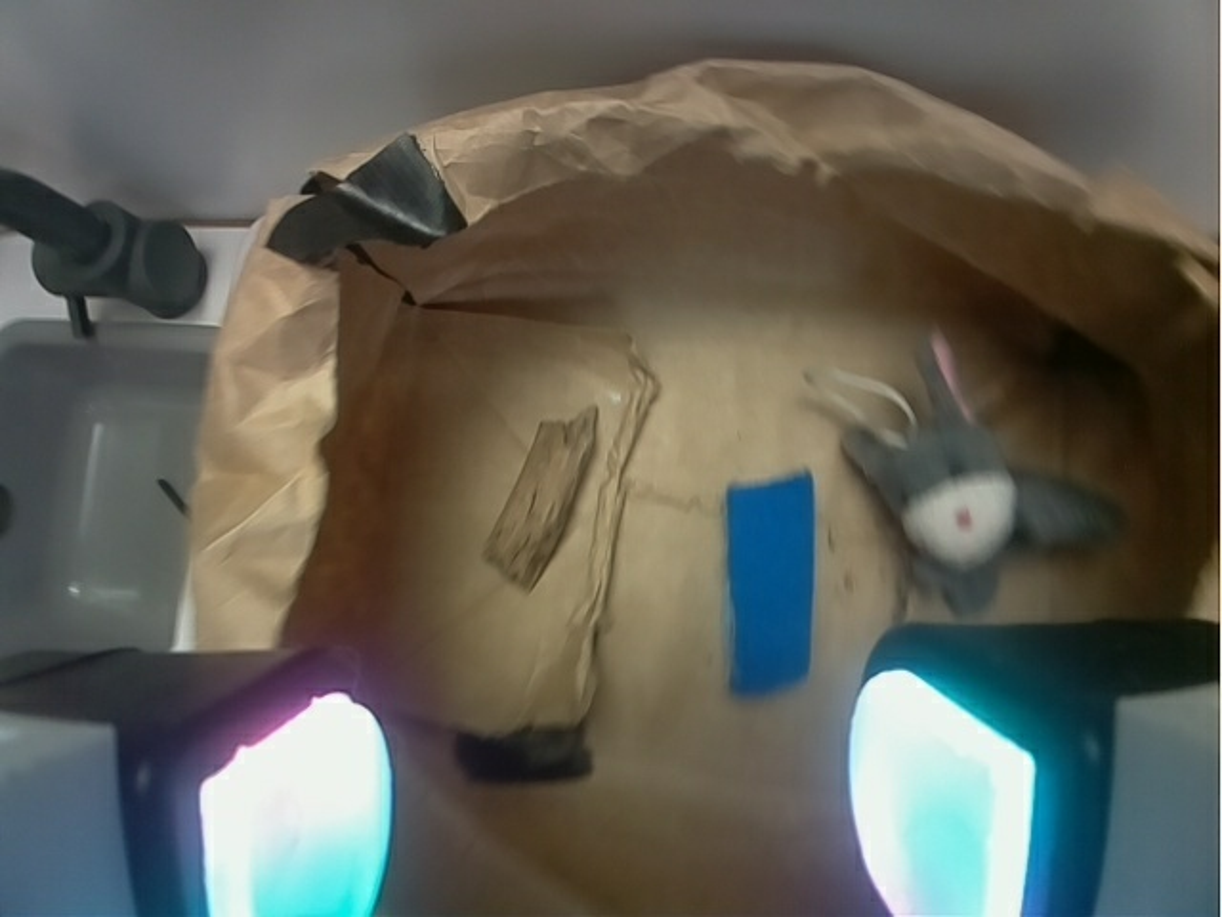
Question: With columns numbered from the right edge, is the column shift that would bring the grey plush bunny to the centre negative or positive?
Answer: positive

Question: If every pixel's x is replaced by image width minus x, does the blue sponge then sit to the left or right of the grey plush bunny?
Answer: right

